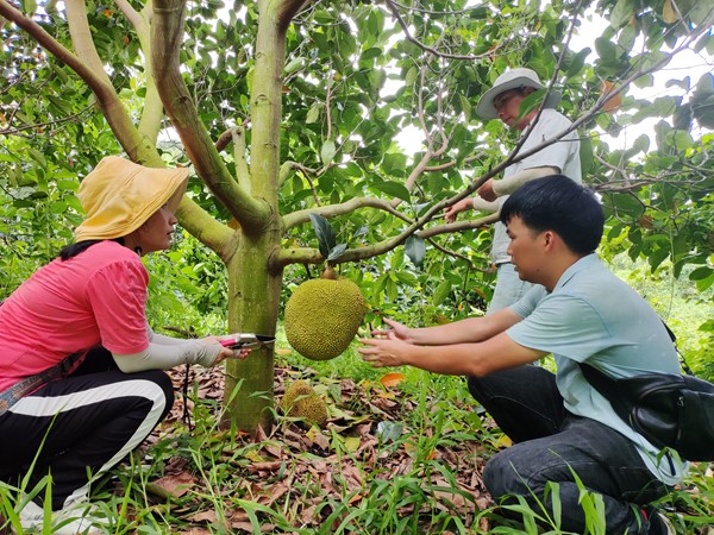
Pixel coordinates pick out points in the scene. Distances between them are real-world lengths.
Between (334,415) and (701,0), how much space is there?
176cm

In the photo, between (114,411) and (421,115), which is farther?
(421,115)

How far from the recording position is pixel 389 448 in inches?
64.5

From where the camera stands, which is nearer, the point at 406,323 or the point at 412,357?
the point at 412,357

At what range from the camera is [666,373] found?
127cm

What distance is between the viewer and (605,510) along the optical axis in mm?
1191

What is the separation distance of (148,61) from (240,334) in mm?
1348

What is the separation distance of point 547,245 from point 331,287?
27.5 inches

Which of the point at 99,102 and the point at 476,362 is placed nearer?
the point at 476,362

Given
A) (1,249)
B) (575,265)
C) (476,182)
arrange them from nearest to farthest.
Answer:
(476,182) < (575,265) < (1,249)

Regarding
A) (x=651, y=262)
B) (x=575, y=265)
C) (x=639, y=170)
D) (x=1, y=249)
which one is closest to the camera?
(x=575, y=265)

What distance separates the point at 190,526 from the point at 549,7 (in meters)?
2.42

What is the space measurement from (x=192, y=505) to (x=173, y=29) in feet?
4.02

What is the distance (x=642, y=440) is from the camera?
1266mm

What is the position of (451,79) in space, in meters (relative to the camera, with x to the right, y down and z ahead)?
(0.40, -0.80, 2.11)

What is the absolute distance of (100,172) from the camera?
1.38m

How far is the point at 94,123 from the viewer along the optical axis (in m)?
2.72

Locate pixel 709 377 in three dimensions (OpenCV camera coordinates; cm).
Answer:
(196, 61, 275)

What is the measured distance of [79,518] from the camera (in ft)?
3.73

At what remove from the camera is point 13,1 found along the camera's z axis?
2350 millimetres

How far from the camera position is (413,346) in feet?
4.55

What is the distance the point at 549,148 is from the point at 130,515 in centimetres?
178

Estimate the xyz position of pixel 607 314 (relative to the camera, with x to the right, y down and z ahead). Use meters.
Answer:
(0.64, 0.12, 1.27)
